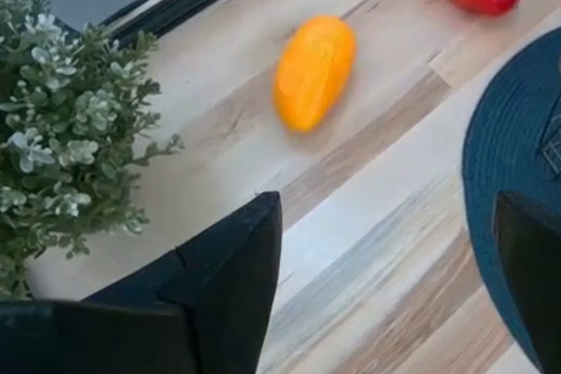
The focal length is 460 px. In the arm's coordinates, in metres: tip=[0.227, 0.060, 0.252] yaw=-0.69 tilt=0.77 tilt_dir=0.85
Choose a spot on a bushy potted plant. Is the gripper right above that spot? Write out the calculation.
Bushy potted plant: at (17, 113)
Where the gripper would land: (347, 300)
Error right in the picture ~ -0.168 m
Error up in the picture ~ 0.074 m
Picture right, in the arm's axes = (cos(yaw), sin(yaw)) = (cos(-0.69), sin(-0.69)) = (0.771, -0.637)
Picture up, in the arm's axes = (-sin(yaw), cos(yaw)) = (0.637, 0.771)
Move = error right * picture right + error up * picture up = -0.168 * (0.771, -0.637) + 0.074 * (0.637, 0.771) = (-0.082, 0.164) m
Target = tip + move = (0.227, 0.060) + (-0.082, 0.164) = (0.145, 0.224) m
Distance to move = sqrt((-0.082)**2 + 0.164**2) = 0.183 m
Lined up (within 0.02 m)? 0.183 >= 0.02, so no
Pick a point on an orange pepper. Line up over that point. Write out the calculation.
Orange pepper: at (319, 54)
Where the gripper would land: (347, 300)
Error right in the picture ~ -0.025 m
Error up in the picture ~ 0.188 m
Picture right, in the arm's axes = (cos(yaw), sin(yaw)) = (cos(-0.69), sin(-0.69)) = (0.771, -0.637)
Picture up, in the arm's axes = (-sin(yaw), cos(yaw)) = (0.637, 0.771)
Move = error right * picture right + error up * picture up = -0.025 * (0.771, -0.637) + 0.188 * (0.637, 0.771) = (0.100, 0.161) m
Target = tip + move = (0.227, 0.060) + (0.100, 0.161) = (0.327, 0.221) m
Distance to move = sqrt(0.100**2 + 0.161**2) = 0.190 m
Lined up before moving (within 0.02 m)? 0.190 >= 0.02, so no
